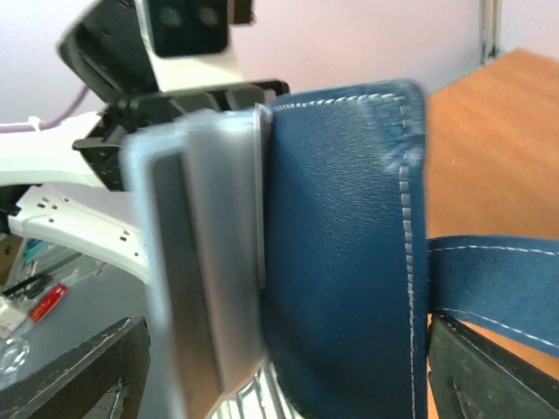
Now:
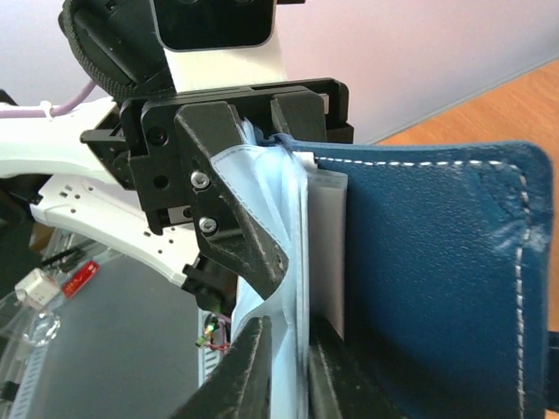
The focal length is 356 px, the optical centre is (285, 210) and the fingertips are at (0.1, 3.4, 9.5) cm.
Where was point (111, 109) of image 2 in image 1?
[96, 122]
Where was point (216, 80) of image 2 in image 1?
[191, 82]
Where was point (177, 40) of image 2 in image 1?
[164, 50]
